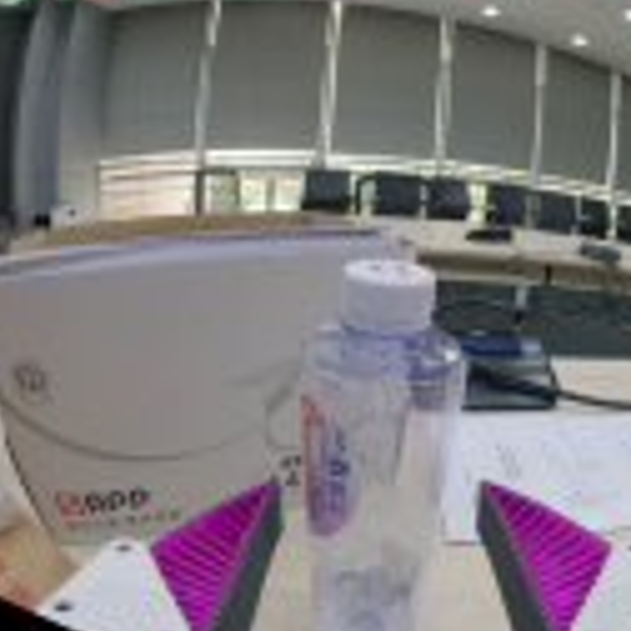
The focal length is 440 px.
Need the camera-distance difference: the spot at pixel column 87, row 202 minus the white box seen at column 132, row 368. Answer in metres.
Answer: Roughly 3.96 meters.
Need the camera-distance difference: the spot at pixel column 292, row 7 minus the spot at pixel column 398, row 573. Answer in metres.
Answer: Roughly 3.92 meters.
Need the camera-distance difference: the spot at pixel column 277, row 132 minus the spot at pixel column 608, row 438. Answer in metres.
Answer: Roughly 4.18 meters.
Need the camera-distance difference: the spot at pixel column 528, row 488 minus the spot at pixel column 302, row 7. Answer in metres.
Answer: Roughly -3.74 meters.
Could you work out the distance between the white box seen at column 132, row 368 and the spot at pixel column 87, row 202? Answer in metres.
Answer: Roughly 4.82 meters.
